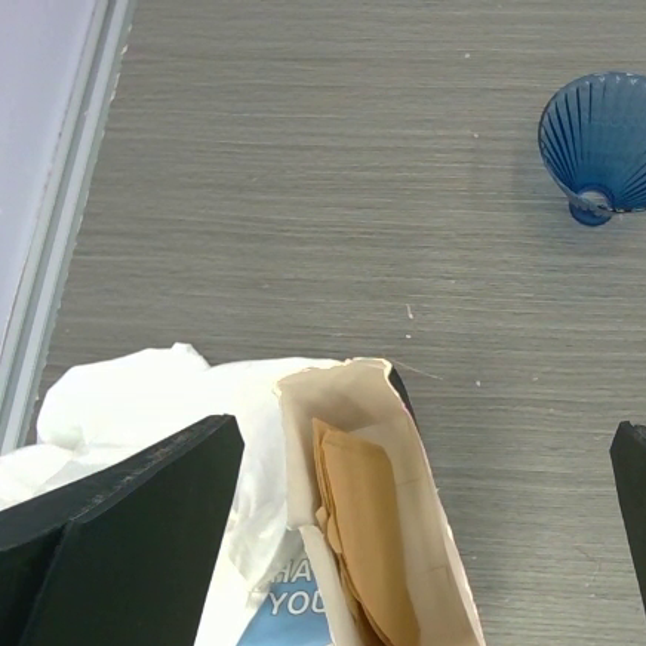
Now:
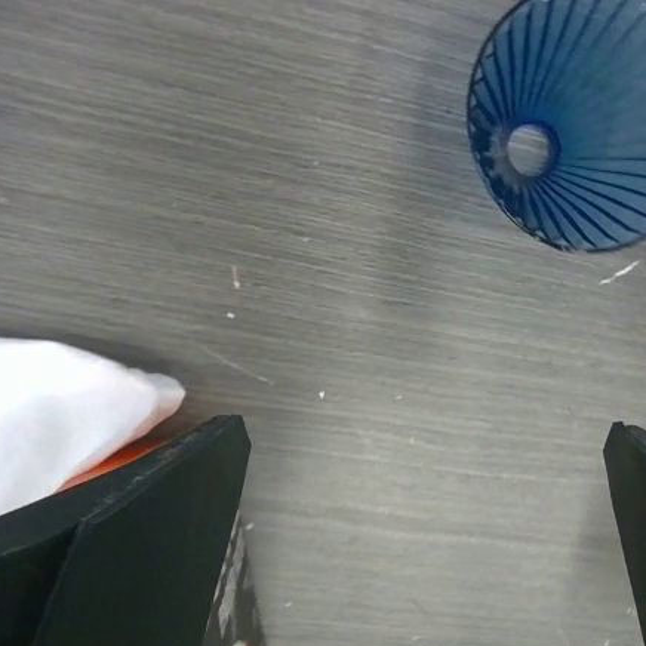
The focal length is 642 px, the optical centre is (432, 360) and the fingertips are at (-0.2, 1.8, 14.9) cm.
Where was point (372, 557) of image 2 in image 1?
[537, 510]
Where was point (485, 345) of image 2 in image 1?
[593, 334]
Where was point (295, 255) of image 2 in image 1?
[447, 292]
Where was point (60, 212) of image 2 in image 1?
[298, 288]
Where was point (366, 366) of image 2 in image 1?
[507, 359]
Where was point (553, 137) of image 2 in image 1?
[607, 192]
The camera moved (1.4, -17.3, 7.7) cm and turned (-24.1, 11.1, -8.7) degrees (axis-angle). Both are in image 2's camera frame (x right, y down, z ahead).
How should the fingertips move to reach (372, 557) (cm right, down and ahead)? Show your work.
Same point in image 1: (537, 510)
Lens distortion: small
With the camera's turn undone = (537, 510) rotated by (24.1, -11.1, 8.7) degrees = (407, 240)
Shift in y = 240 - 557 = -317 px
Pixels from centre = 240 - 360 = -120 px
Depth = (focal length · move down - pixels from centre · move ahead) / shift = (642 · (-17.3) - (-120) · 7.7) / (-317) = (-11106.6 - (-924)) / (-317) = -10182.6 / (-317) = 32.1 cm
Right of the camera = (x - centre x) · depth / focal length = (372 - 432) · 32.1 / 642 = -3.0 cm
Down from the camera = (y - centre y) · depth / focal length = (557 - 360) · 32.1 / 642 = 9.9 cm
From the fingertips = (right, down, depth) - fingertips = (-3.0, 9.9, 32.1) - (-0.2, 1.8, 14.9) = (-2.8, 8.1, 17.2) cm
Would closing now pinch that exact spot? no
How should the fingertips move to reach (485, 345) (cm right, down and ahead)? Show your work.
Same point in image 1: (593, 334)
Lens distortion: small
With the camera's turn undone = (593, 334) rotated by (24.1, -11.1, 8.7) degrees = (498, 65)
Shift in y = 65 - 345 = -280 px
Pixels from centre = 65 - 360 = -295 px
Depth = (focal length · move down - pixels from centre · move ahead) / shift = (642 · (-17.3) - (-295) · 7.7) / (-280) = (-11106.6 - (-2271.5)) / (-280) = -8835.1 / (-280) = 31.6 cm
Right of the camera = (x - centre x) · depth / focal length = (485 - 432) · 31.6 / 642 = 2.6 cm
Down from the camera = (y - centre y) · depth / focal length = (345 - 360) · 31.6 / 642 = -0.7 cm
From the fingertips = (right, down, depth) - fingertips = (2.6, -0.7, 31.6) - (-0.2, 1.8, 14.9) = (2.8, -2.5, 16.7) cm
Would closing now pinch that exact spot? no
